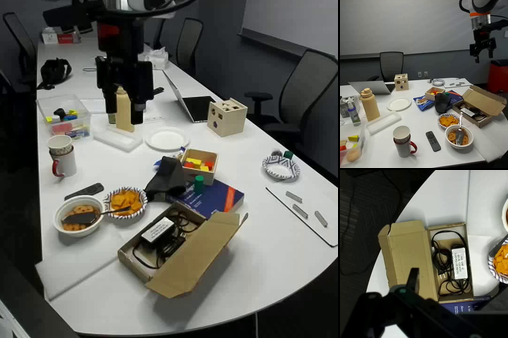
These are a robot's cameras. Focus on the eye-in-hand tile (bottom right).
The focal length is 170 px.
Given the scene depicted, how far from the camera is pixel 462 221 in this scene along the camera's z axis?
0.551m

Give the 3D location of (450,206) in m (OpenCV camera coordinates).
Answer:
(0.086, -0.153, 0.548)

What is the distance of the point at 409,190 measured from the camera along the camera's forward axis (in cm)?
131.9

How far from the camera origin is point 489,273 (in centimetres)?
57.0

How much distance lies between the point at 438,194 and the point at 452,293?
1.088 ft

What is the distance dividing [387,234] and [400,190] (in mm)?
938

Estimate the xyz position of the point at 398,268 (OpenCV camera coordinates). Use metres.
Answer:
(-0.078, 0.043, 0.528)

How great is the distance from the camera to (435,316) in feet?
0.274

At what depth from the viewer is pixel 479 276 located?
1.895 feet

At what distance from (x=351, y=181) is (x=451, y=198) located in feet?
3.780

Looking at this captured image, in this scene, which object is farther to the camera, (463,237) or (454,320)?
(463,237)

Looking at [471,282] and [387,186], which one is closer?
[471,282]

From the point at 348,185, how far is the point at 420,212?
3.633 feet

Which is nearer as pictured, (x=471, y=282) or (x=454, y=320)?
(x=454, y=320)

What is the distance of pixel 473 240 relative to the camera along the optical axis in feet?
1.829

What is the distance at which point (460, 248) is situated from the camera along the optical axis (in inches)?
21.00

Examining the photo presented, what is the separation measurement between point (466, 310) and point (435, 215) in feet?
1.091

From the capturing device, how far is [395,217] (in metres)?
1.387

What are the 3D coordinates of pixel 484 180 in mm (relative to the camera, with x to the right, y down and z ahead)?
(184, -222, 512)

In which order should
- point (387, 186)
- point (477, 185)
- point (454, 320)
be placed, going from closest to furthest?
point (454, 320) < point (477, 185) < point (387, 186)

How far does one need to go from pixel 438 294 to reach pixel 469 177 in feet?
1.278

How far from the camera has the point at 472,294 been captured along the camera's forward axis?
56.1cm

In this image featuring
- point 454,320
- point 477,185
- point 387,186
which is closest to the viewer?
point 454,320
